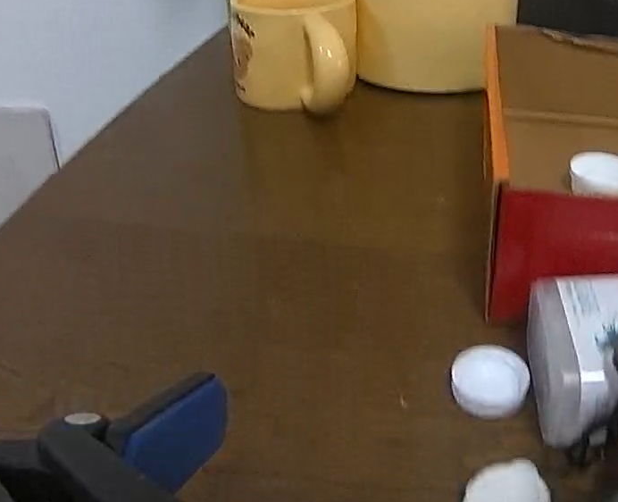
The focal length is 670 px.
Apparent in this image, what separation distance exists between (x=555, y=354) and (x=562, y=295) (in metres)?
0.029

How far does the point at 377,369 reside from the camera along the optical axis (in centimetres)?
27.0

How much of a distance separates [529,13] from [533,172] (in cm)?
26.4

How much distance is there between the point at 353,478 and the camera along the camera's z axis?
0.227 meters

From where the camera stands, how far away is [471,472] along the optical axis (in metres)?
0.223

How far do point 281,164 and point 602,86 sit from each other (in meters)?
0.229

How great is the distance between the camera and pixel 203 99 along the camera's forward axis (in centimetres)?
51.5

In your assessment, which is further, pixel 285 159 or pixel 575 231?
pixel 285 159

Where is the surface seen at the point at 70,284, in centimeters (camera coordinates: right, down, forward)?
(-12.4, 1.8, 33.1)

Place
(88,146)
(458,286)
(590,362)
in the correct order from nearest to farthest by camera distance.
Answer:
(590,362), (458,286), (88,146)

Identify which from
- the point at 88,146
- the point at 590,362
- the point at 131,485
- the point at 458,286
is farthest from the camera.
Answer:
the point at 88,146

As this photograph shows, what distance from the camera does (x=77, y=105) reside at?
918mm

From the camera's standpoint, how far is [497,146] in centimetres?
26.8

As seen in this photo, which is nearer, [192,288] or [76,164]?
[192,288]

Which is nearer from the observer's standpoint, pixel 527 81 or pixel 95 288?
pixel 95 288

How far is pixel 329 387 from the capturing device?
0.867 feet

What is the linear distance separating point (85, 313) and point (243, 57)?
0.809 ft

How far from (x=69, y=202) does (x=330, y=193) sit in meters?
0.164

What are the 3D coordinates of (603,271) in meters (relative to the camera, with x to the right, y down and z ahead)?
(0.117, 0.009, 0.250)

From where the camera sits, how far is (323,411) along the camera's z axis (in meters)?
0.253

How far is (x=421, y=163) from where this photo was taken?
0.408 metres

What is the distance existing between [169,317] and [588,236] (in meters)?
0.188

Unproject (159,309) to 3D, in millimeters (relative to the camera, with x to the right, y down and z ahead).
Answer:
(-72, 28, 312)
